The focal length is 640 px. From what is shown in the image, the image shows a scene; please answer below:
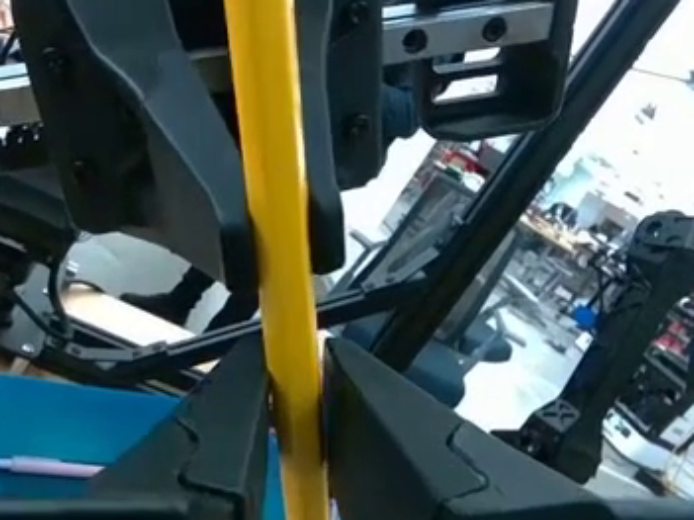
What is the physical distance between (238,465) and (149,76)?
0.08 metres

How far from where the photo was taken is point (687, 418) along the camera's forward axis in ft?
13.48

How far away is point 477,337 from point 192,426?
294.8 cm

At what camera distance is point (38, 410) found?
0.43 m

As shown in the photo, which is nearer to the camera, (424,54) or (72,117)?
(72,117)

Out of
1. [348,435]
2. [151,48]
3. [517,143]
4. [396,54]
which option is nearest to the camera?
[348,435]

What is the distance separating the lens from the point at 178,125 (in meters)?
0.11

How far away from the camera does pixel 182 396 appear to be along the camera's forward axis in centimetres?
60.8

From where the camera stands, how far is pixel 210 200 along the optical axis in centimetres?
10.2

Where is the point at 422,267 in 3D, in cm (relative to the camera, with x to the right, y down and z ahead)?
(6.5, 0.7, 59.4)

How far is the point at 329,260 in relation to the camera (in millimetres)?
105

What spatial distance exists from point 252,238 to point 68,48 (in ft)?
0.22

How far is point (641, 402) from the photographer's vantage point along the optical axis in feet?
13.45

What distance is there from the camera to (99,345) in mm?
595

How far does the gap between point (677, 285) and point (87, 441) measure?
1.915 ft

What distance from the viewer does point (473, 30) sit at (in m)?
0.17

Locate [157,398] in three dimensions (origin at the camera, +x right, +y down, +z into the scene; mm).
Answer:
(-151, 110, 493)

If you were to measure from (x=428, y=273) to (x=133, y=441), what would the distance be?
29.3 centimetres

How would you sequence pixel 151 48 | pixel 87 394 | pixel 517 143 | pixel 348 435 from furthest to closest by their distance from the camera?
pixel 517 143 → pixel 87 394 → pixel 151 48 → pixel 348 435

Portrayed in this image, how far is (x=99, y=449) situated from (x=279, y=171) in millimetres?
464

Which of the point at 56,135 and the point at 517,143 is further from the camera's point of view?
the point at 517,143

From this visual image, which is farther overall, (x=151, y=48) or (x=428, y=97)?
(x=428, y=97)

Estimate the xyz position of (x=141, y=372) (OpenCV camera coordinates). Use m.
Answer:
(-0.191, 0.104, 0.572)
